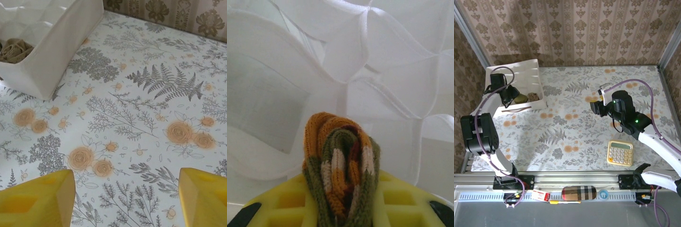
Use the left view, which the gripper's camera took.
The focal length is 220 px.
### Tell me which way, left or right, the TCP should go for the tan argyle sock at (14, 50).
Left

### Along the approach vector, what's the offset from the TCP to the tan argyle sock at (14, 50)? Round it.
32 cm

